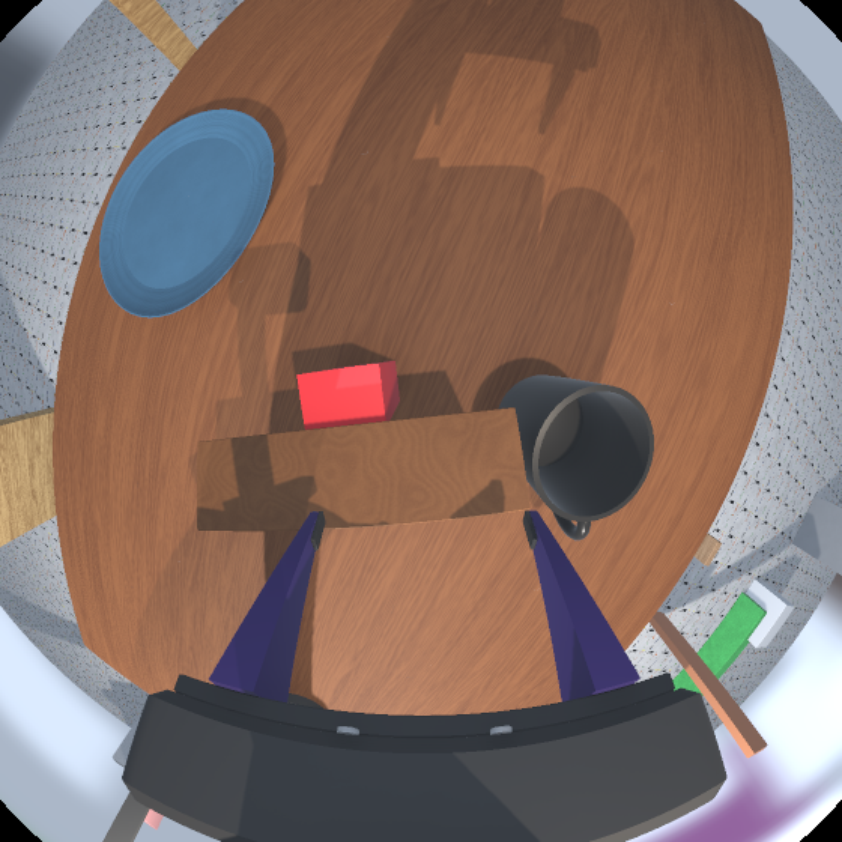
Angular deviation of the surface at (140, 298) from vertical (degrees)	66
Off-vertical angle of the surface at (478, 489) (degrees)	64
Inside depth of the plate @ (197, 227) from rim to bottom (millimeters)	14
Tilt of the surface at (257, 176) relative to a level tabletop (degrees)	23
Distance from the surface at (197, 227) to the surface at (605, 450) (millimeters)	408
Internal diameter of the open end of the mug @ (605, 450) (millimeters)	76
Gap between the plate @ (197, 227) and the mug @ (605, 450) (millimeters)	252
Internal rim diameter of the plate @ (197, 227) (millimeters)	227
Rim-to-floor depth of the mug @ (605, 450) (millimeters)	99
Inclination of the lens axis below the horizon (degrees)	79
